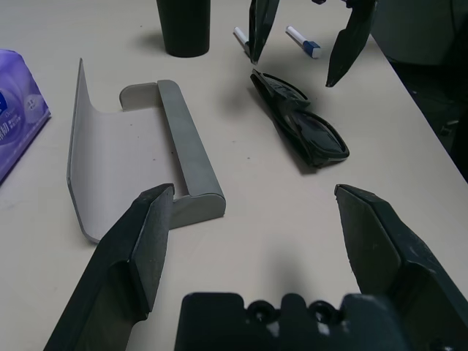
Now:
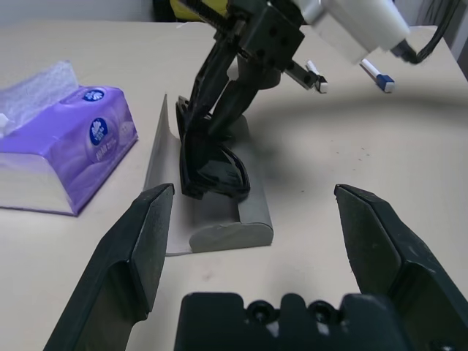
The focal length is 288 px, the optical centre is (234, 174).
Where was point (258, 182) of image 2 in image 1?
[202, 151]
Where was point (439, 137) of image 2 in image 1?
[366, 97]
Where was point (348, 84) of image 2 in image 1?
[277, 50]
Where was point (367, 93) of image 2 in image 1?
[296, 59]
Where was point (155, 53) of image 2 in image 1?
[58, 17]
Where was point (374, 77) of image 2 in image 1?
[301, 43]
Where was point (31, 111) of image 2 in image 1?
out of view
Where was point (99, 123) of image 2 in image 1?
out of view
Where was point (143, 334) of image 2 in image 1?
hidden
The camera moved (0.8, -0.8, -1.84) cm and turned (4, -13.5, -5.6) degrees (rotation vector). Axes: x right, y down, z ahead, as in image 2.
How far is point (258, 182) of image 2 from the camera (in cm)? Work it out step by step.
In image 1: (202, 151)
Lens distortion: small
With the camera's turn undone = (202, 151) rotated by (-4, 13.5, 5.6) degrees = (272, 172)
Disparity in x = 272 - 258 = 14 px
Pixels from centre = 272 - 234 = 38 px
Depth = (focal length * move right - pixels from centre * move ahead) / disparity = (288 * 0.8 - 38 * (-1.84)) / 14 = (230.4 - (-69.92)) / 14 = 300.32 / 14 = 21.5 cm
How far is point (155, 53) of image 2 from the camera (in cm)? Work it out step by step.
In image 1: (58, 17)
Lens distortion: small
With the camera's turn undone = (58, 17) rotated by (-4, 13.5, 5.6) degrees = (157, 45)
Disparity in y = 45 - 53 = -8 px, too small to triangulate
Depth ~ 58.1 cm
